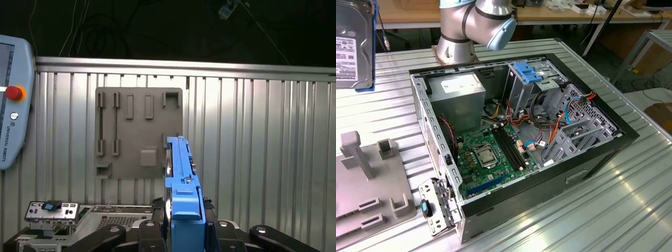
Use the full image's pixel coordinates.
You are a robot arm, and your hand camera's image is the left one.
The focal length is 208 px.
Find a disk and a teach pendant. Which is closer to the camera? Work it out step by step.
Disk: at (181, 174), depth ~ 16.5 cm
Teach pendant: at (13, 105), depth ~ 45.2 cm
Depths: 16.5 < 45.2
Closer: disk
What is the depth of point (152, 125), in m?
0.49
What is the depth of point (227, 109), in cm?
50.6
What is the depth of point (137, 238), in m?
0.10
